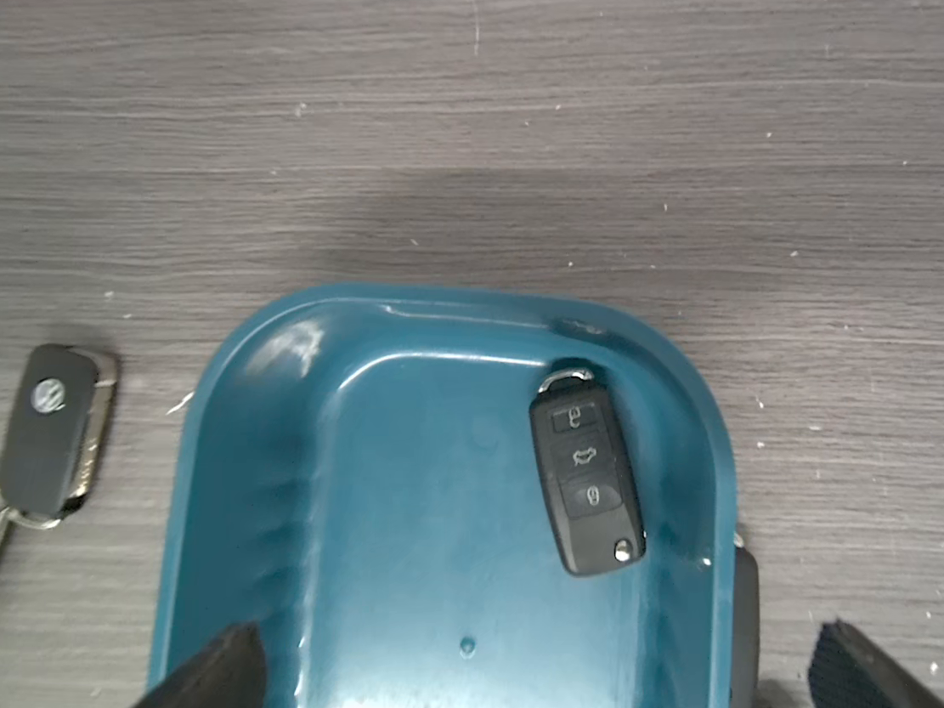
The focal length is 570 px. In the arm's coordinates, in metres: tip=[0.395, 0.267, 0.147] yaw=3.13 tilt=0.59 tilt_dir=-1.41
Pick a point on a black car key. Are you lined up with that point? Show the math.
Black car key: at (593, 509)
Going straight down, the gripper lands at: (595, 517)
Offset right in the image ≈ -0.001 m
Offset up in the image ≈ 0.003 m
Image right, in the arm's axes = (cos(yaw), sin(yaw)) = (cos(3.13), sin(3.13)) = (-1.000, 0.012)
Image up, in the arm's axes = (-sin(yaw), cos(yaw)) = (-0.012, -1.000)
Move = offset right · image right + offset up · image up = -0.001 · (-1.000, 0.012) + 0.003 · (-0.012, -1.000) = (0.001, -0.003) m
New position = tip + move = (0.395, 0.267) + (0.001, -0.003) = (0.396, 0.264) m
Length of the move = √(0.001² + (-0.003)²) = 0.003 m
Lined up (within 0.02 m)? 0.003 < 0.02, so yes
